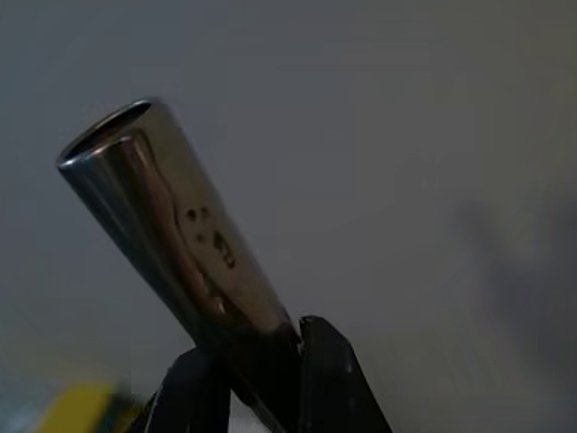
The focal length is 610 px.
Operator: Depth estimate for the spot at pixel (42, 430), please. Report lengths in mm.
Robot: It's roughly 907mm from the lens.
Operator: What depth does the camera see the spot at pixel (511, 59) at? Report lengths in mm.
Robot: The depth is 271mm.
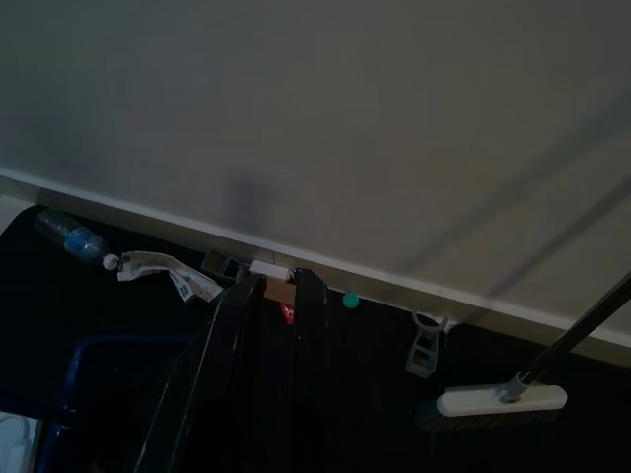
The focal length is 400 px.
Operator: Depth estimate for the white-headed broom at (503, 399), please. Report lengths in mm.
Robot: It's roughly 581mm from the lens.
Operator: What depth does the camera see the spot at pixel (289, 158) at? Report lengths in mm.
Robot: The depth is 507mm.
